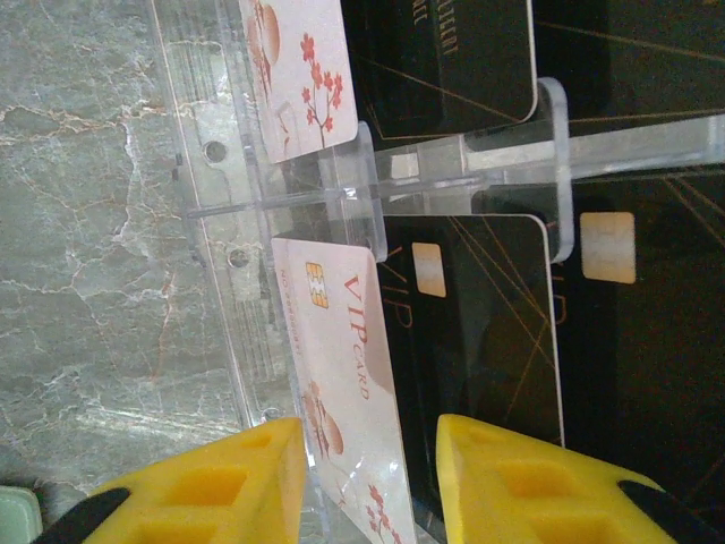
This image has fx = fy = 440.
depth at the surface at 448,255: 8.4 cm.
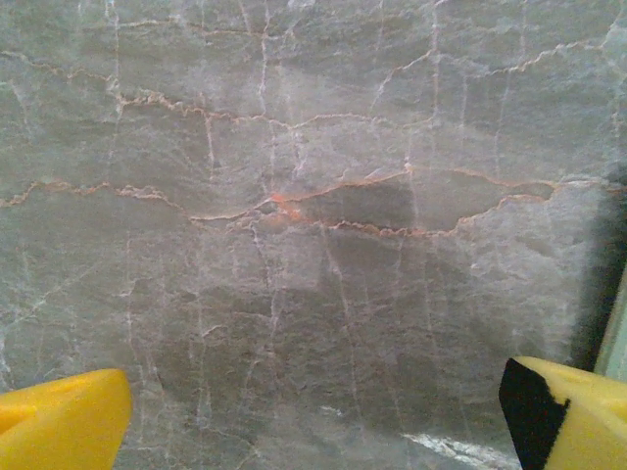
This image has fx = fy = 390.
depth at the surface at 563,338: 10.0 cm.
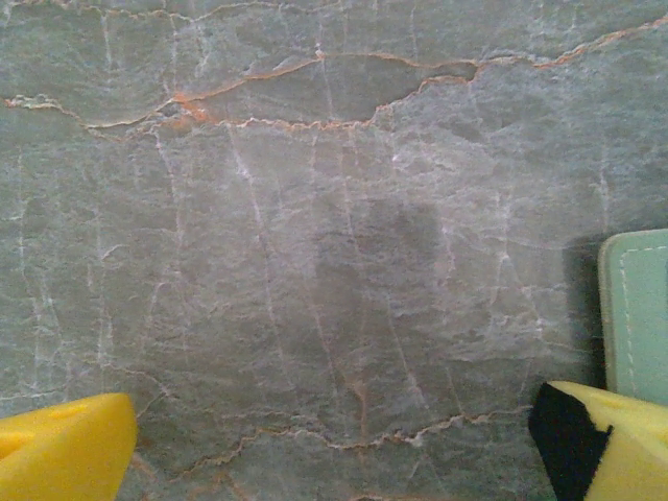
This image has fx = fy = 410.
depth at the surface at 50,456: 6.9 cm.
